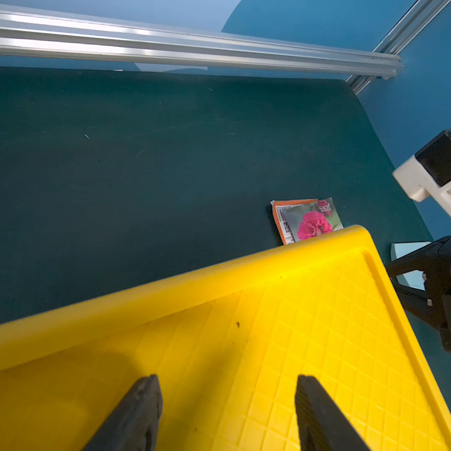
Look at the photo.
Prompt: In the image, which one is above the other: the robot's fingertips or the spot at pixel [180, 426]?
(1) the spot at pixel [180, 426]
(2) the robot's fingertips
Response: (2)

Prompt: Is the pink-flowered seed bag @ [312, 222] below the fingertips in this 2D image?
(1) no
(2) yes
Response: (1)

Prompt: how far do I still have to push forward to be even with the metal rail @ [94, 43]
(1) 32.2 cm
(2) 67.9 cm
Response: (1)

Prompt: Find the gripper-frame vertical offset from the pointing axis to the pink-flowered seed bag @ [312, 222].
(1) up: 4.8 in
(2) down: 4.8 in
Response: (2)

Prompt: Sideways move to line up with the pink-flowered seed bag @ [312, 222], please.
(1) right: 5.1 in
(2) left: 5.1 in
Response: (1)

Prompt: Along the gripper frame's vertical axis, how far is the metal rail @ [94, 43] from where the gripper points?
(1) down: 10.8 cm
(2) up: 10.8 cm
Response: (2)

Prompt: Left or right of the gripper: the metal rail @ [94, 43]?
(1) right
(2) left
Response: (2)

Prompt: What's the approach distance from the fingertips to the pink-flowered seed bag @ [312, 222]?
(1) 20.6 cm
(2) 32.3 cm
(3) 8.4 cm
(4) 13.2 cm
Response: (2)

